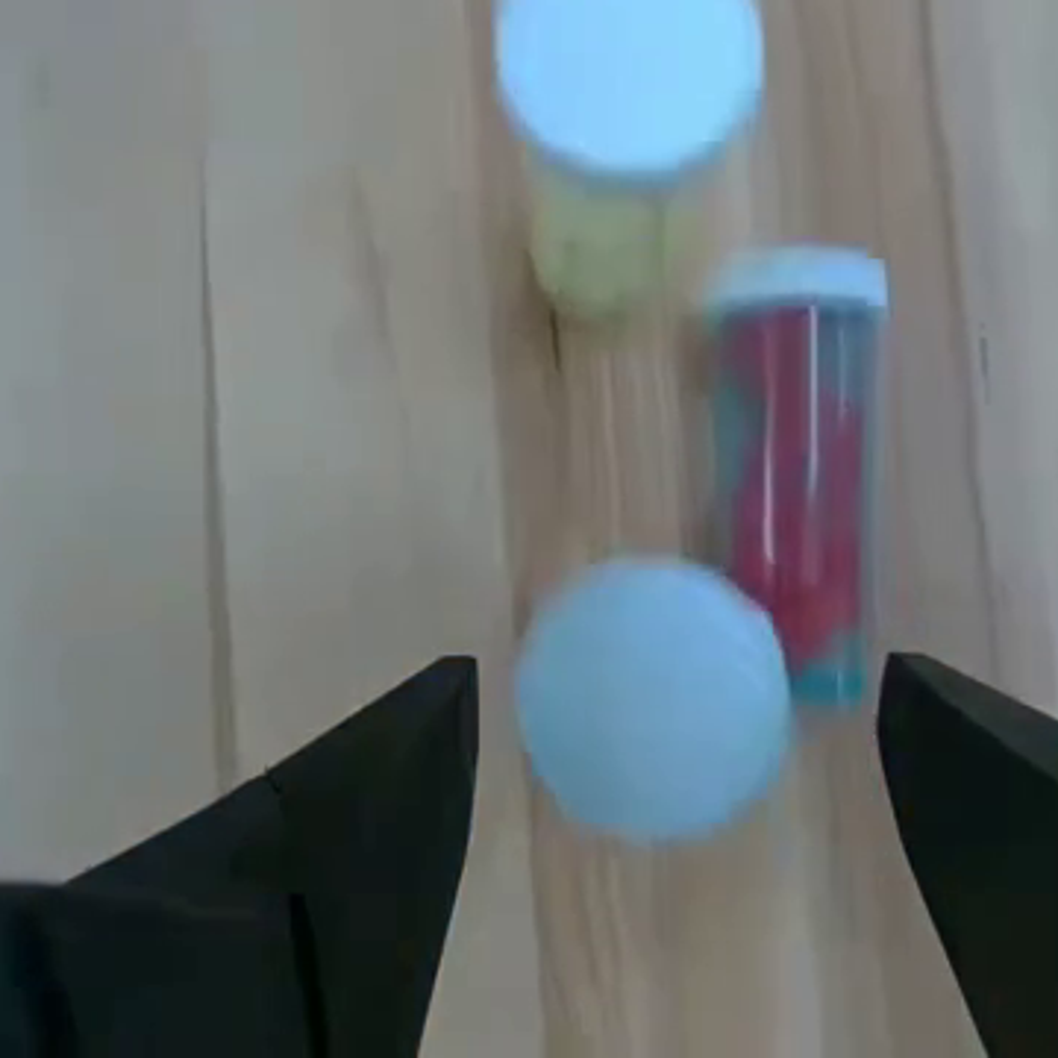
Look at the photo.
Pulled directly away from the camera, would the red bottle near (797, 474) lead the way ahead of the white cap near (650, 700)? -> yes
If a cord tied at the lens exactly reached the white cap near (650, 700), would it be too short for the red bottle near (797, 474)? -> yes
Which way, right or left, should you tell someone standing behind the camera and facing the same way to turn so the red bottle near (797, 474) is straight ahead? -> right
